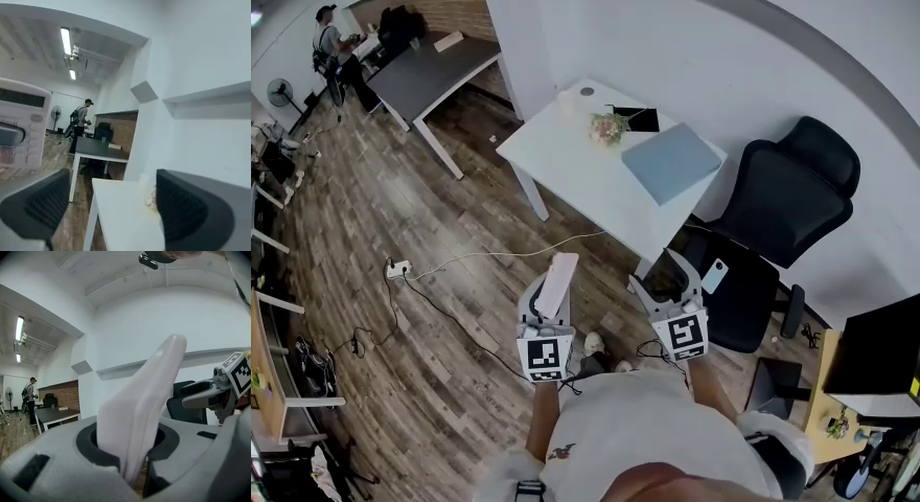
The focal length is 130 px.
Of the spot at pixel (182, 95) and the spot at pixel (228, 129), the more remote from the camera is the spot at pixel (182, 95).
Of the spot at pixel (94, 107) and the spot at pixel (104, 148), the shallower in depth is the spot at pixel (104, 148).
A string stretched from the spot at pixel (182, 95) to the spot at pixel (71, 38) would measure 298.5 centimeters.
